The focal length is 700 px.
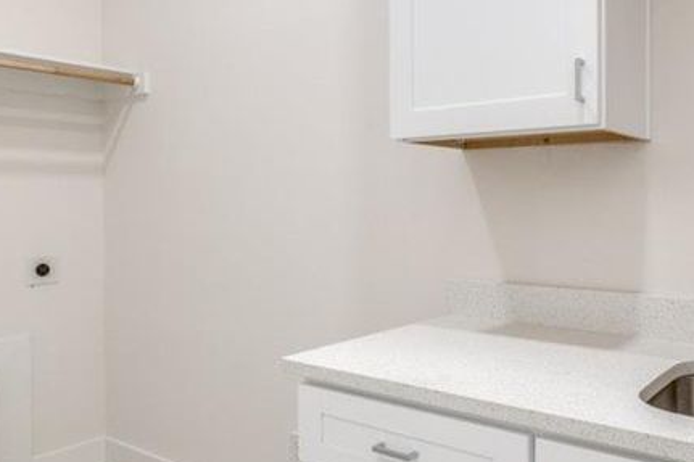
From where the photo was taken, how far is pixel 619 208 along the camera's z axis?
161 centimetres

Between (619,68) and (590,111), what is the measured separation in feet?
0.51

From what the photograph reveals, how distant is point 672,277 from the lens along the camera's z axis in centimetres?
153

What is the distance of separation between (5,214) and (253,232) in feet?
3.39

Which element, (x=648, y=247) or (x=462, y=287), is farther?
(x=462, y=287)

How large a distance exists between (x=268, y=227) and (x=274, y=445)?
2.38 feet

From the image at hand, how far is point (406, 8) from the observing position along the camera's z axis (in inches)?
62.2

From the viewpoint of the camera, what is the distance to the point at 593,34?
1270 mm

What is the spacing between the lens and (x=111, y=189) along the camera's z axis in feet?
10.0

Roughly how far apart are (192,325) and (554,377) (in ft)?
5.67

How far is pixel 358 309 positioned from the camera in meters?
2.16

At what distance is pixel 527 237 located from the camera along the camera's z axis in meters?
1.77

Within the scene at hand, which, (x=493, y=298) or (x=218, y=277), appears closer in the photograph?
(x=493, y=298)

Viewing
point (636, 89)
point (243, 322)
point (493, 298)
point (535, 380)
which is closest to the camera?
point (535, 380)

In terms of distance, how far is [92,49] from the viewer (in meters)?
3.05

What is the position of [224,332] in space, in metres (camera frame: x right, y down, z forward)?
(-0.42, 0.36, 2.58)

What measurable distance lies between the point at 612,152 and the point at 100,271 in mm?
2277

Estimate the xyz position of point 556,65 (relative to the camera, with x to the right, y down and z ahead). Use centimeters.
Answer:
(42, -33, 133)

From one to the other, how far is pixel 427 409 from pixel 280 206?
123 centimetres

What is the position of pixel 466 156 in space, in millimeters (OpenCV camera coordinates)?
(333, -205, 1876)

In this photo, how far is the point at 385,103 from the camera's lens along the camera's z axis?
2046 mm

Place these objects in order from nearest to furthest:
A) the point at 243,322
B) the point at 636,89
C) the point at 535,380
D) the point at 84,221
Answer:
the point at 535,380 < the point at 636,89 < the point at 243,322 < the point at 84,221

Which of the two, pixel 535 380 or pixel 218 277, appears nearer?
pixel 535 380
